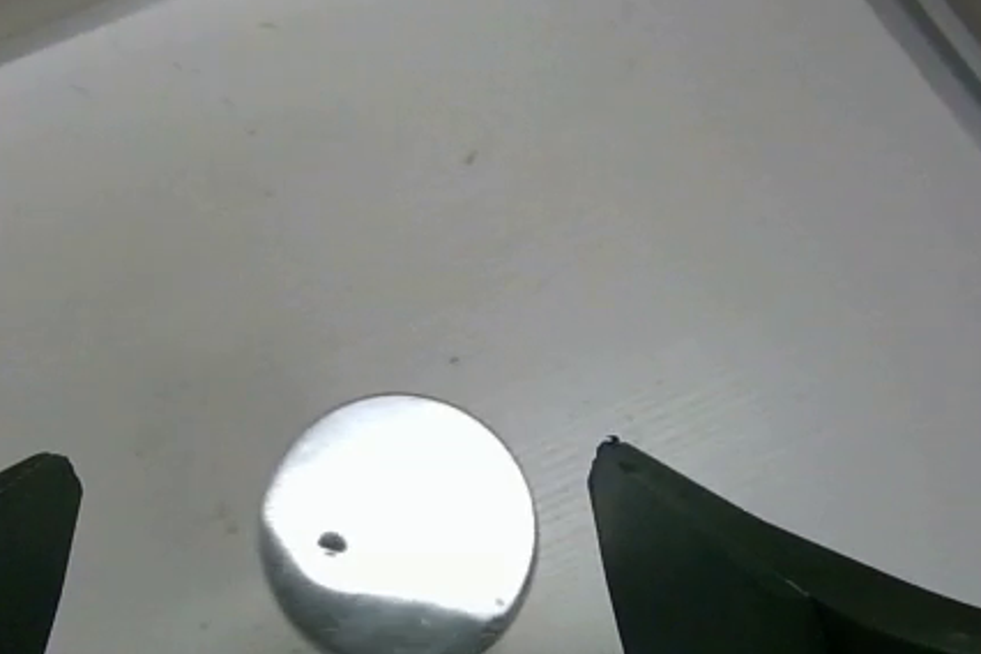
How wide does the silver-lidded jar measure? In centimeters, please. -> 5.8 cm
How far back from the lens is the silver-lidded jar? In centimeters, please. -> 18.4 cm
